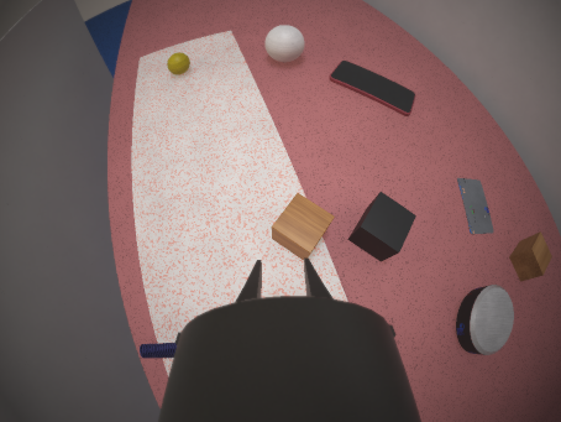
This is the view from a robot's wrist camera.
**How far in front of the tool tip does the phone sit along the gripper's axis, ignoring sideways offset?**
~29.7 cm

**For the fingers to point straight at the cube near (530, 258), how much horizontal and vertical travel is needed?**
right by 34.2 cm, down by 7.6 cm

**What move do the gripper fingers need, in their own frame, to reach the can?**
right by 22.5 cm, down by 11.3 cm, back by 0.0 cm

**sideways + vertical offset from gripper axis to the phone**
right by 15.5 cm, up by 8.9 cm

**What is the distance that the fingertips are from the block near (300, 227)?**
~9.1 cm

**In the hand cam, gripper up or down to aim squarely at the ball near (178, 63)?**
up

**right of the claw: the block near (382, 228)? Return a boolean.**
true

